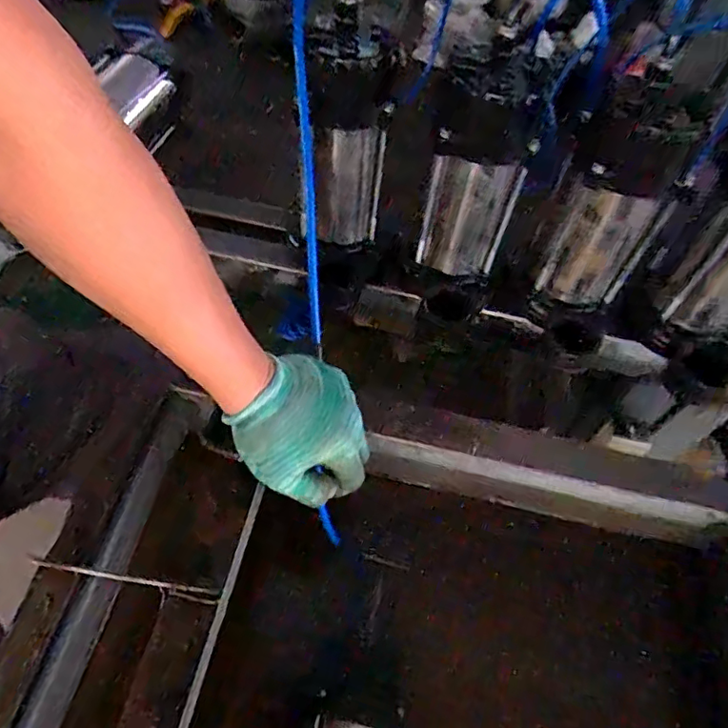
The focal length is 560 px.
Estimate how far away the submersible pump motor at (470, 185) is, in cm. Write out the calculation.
Edge pixels: (486, 100), (461, 279)
Real span ≈ 18.0 cm
Span in pixels = √((486 - 461)² + (279 - 100)²) = 181 px
Distance from the camera = focal length × real span / span in pixels = 560 × 18.0 / 181 = 55.7 cm
